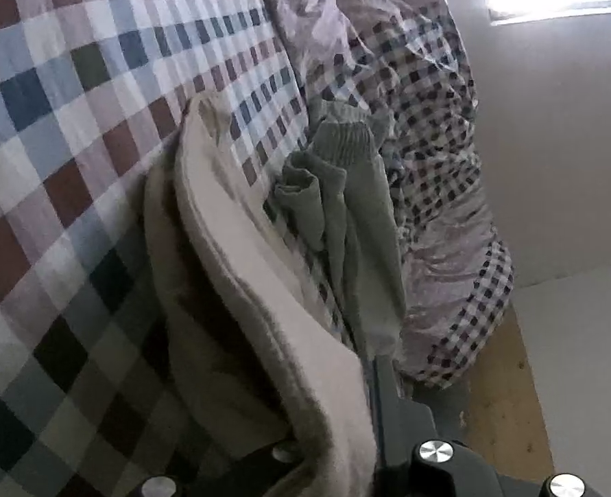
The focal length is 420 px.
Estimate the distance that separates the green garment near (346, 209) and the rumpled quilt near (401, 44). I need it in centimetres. roughly 49.7 centimetres
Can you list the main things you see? Beige fabric, grey-green garment, checkered sheet, rumpled bedding, gripper parts, wall
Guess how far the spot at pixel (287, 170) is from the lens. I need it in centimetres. roughly 47.4 centimetres
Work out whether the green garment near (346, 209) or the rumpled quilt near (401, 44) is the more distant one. the rumpled quilt
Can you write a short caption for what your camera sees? A robot's gripper holds beige fabric over a checked sheet, with a grey-green garment lying nearby.
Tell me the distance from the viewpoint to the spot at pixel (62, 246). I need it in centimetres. roughly 16.9 centimetres
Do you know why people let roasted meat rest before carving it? Resting helps the meat hold on to its juices, so less runs out when it's cut.
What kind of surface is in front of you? A bed with a checkered sheet
